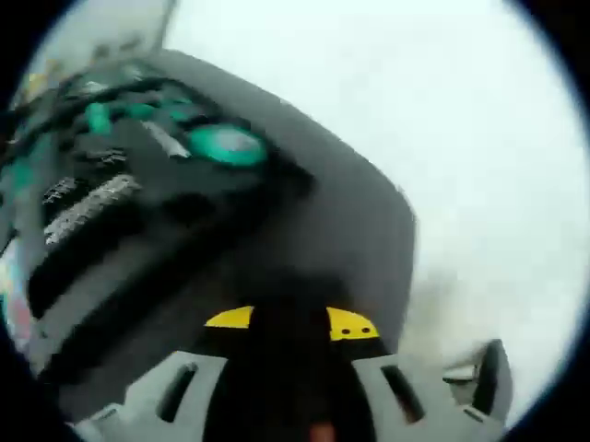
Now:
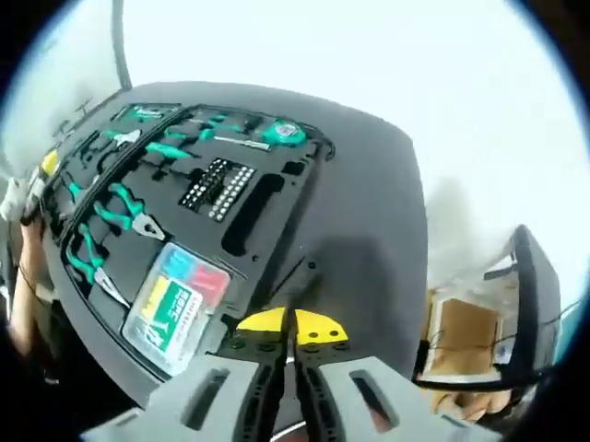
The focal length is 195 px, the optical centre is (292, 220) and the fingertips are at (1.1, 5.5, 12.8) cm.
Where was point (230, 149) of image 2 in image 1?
[139, 141]
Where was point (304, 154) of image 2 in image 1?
[227, 189]
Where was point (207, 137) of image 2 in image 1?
[139, 116]
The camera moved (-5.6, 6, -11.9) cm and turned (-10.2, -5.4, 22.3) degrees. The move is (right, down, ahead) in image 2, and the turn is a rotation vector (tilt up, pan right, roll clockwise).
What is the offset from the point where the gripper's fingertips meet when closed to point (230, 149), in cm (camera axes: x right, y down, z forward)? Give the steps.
In image 1: (139, 141)
Lens distortion: too large to triangulate
Depth by eye: about 24.3 cm
Right of the camera: about -8.4 cm
Down from the camera: about -9.6 cm
Offset = (right, down, depth) - fingertips = (-8.4, -9.6, 24.3) - (1.1, 5.5, 12.8) = (-9.5, -15.1, 11.5) cm
Would closing now pinch that exact spot? no
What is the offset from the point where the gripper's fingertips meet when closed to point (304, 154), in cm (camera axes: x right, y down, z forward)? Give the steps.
In image 1: (227, 189)
Lens distortion: small
With the camera's turn undone = (227, 189) rotated by (10.2, 5.4, -22.3) degrees = (231, 179)
Shift in x = 231 - 304 = -73 px
Pixels from centre = 231 - 292 = -61 px
Depth = (focal length * move right - pixels from centre * move ahead) / shift = (195 * (-5.6) - (-61) * (-11.9)) / (-73) = (-1092 - 725.9) / (-73) = -1817.9 / (-73) = 24.9 cm
Right of the camera: about 1.6 cm
Down from the camera: about -8.9 cm
Offset = (right, down, depth) - fingertips = (1.6, -8.9, 24.9) - (1.1, 5.5, 12.8) = (0.5, -14.4, 12.1) cm
Would closing now pinch that exact spot? no
